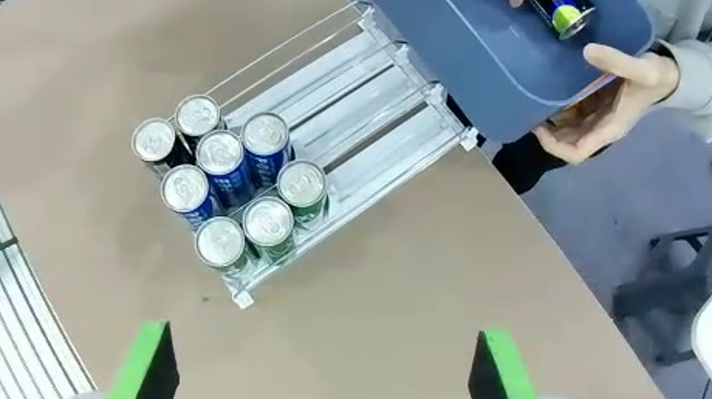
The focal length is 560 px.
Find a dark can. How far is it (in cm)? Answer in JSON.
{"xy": [265, 132], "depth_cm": 59.4}
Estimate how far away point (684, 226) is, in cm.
161.7
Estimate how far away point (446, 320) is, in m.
0.668
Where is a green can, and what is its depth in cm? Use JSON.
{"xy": [301, 178], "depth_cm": 57.7}
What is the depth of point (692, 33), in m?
0.488
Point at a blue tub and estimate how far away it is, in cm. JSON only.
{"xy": [441, 23], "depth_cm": 47.3}
